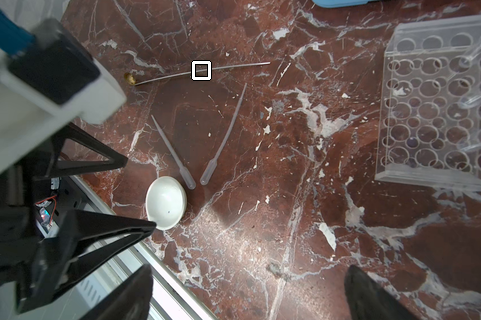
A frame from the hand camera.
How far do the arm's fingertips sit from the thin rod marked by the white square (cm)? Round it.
27 centimeters
